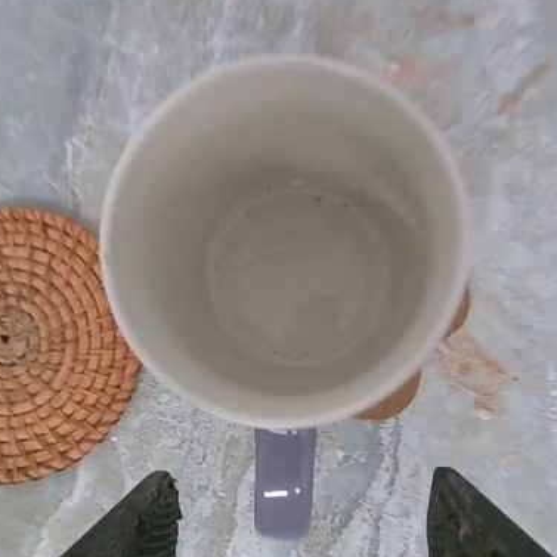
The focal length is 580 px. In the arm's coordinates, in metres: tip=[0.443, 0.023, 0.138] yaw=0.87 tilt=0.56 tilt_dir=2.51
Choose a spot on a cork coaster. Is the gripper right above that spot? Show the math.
Cork coaster: at (8, 370)
Going straight down, the gripper lands at: (311, 453)
Error right in the picture ≈ -0.120 m
Error up in the picture ≈ 0.018 m
Picture right, in the arm's axes = (cos(yaw), sin(yaw)) = (cos(0.87), sin(0.87)) = (0.645, 0.764)
Picture up, in the arm's axes = (-sin(yaw), cos(yaw)) = (-0.764, 0.645)
Move = error right * picture right + error up * picture up = -0.120 * (0.645, 0.764) + 0.018 * (-0.764, 0.645) = (-0.091, -0.080) m
Target = tip + move = (0.443, 0.023) + (-0.091, -0.080) = (0.352, -0.057) m
Length of the move = sqrt((-0.091)^2 + (-0.080)^2) = 0.121 m
Lined up (within 0.02 m)? 0.121 >= 0.02, so no
